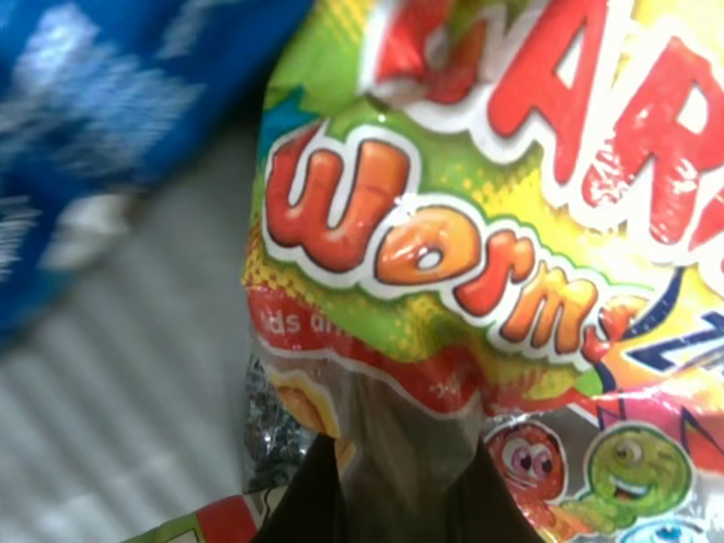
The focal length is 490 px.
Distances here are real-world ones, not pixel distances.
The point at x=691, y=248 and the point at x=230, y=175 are 0.087 metres apart.
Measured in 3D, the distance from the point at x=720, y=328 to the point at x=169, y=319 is 0.108 metres.
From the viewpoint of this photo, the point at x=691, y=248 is 0.082 metres away.
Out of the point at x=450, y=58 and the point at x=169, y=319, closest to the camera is the point at x=450, y=58.
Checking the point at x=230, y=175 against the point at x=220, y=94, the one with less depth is the point at x=220, y=94.
